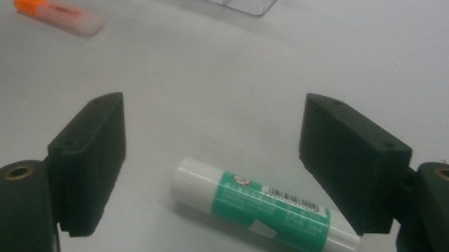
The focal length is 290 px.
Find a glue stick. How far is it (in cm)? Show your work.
Position in the image: (275, 215)
Edge pixels: (258, 233), (274, 190)
Size in pixels = √((274 − 258)² + (233 − 190)²) = 46 px
True size ≈ 2.4 cm
Distance = focal length × true size / size in pixels = 290 × 2.4 / 46 = 15.1 cm
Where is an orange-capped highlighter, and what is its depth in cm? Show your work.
Position in the image: (48, 10)
Edge pixels: (55, 23), (62, 2)
Size in pixels = √((62 − 55)² + (23 − 2)²) = 22 px
True size ≈ 2.4 cm
Distance = focal length × true size / size in pixels = 290 × 2.4 / 22 = 31.6 cm
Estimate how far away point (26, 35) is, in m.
0.302
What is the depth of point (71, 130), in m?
0.074
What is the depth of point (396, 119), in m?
0.206
